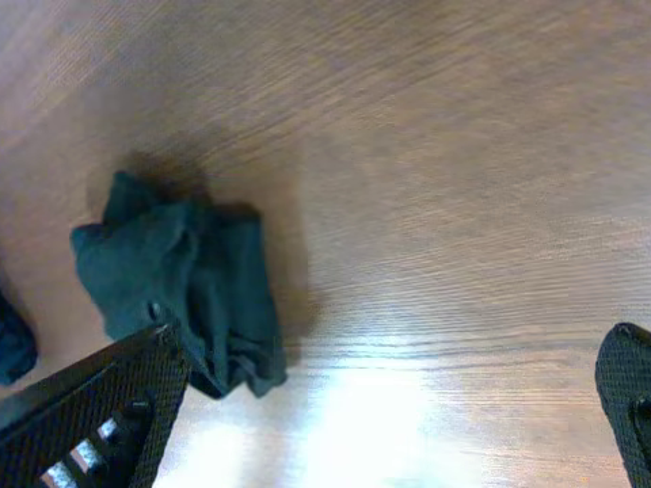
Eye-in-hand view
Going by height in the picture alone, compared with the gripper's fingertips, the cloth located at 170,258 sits higher.
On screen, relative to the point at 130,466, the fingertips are higher.
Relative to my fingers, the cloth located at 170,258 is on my left.
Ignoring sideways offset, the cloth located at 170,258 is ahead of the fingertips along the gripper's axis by 18 cm.
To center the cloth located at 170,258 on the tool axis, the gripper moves 14 cm to the left and 6 cm down.
